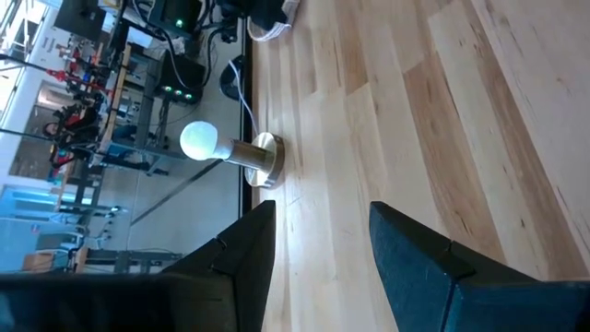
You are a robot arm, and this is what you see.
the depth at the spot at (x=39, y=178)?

Looks like 3.88 m.

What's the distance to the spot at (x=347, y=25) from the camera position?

It's 0.45 m away.

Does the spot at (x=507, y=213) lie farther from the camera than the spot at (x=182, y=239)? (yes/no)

No.

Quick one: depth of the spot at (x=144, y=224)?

That's 4.15 m.

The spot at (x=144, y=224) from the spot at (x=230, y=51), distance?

Looks like 2.66 m.

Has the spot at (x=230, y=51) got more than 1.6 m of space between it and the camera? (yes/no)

Yes.

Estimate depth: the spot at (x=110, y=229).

I'd estimate 4.43 m.

